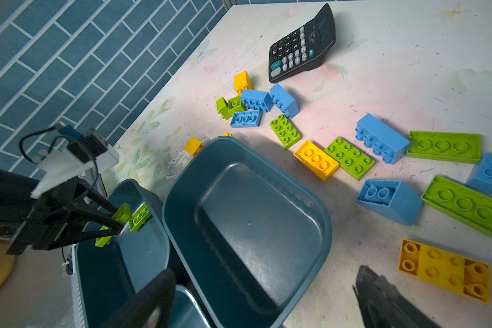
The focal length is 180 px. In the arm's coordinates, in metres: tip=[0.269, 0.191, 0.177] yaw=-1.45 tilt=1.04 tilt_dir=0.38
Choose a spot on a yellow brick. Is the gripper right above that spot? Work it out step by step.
Yellow brick: at (322, 164)
Spot straight below the gripper: (301, 280)
Gap right in the image: about 0.036 m
Gap up in the image: about 0.142 m
Image right, in the arm's axes = (cos(yaw), sin(yaw)) = (cos(-1.45), sin(-1.45)) = (0.121, -0.993)
Image up, in the arm's axes = (-sin(yaw), cos(yaw)) = (0.993, 0.121)
Move = gap right * image right + gap up * image up = 0.036 * (0.121, -0.993) + 0.142 * (0.993, 0.121) = (0.145, -0.019) m
New position = tip + move = (0.269, 0.191) + (0.145, -0.019) = (0.414, 0.172) m
Length of the move = sqrt(0.145^2 + (-0.019)^2) = 0.146 m
Lined up (within 0.02 m)? 0.146 >= 0.02, so no
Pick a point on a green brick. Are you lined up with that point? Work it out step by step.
Green brick: at (442, 192)
Spot straight below the gripper: (301, 280)
Gap right in the image: about 0.155 m
Gap up in the image: about 0.080 m
Image right, in the arm's axes = (cos(yaw), sin(yaw)) = (cos(-1.45), sin(-1.45)) = (0.121, -0.993)
Image up, in the arm's axes = (-sin(yaw), cos(yaw)) = (0.993, 0.121)
Move = gap right * image right + gap up * image up = 0.155 * (0.121, -0.993) + 0.080 * (0.993, 0.121) = (0.098, -0.144) m
New position = tip + move = (0.269, 0.191) + (0.098, -0.144) = (0.367, 0.047) m
Length of the move = sqrt(0.098^2 + (-0.144)^2) = 0.174 m
Lined up (within 0.02 m)? 0.174 >= 0.02, so no
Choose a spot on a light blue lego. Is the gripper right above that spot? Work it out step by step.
Light blue lego: at (387, 197)
Spot straight below the gripper: (301, 280)
Gap right in the image: about 0.098 m
Gap up in the image: about 0.076 m
Image right, in the arm's axes = (cos(yaw), sin(yaw)) = (cos(-1.45), sin(-1.45)) = (0.121, -0.993)
Image up, in the arm's axes = (-sin(yaw), cos(yaw)) = (0.993, 0.121)
Move = gap right * image right + gap up * image up = 0.098 * (0.121, -0.993) + 0.076 * (0.993, 0.121) = (0.087, -0.088) m
New position = tip + move = (0.269, 0.191) + (0.087, -0.088) = (0.356, 0.103) m
Length of the move = sqrt(0.087^2 + (-0.088)^2) = 0.124 m
Lined up (within 0.02 m)? 0.124 >= 0.02, so no
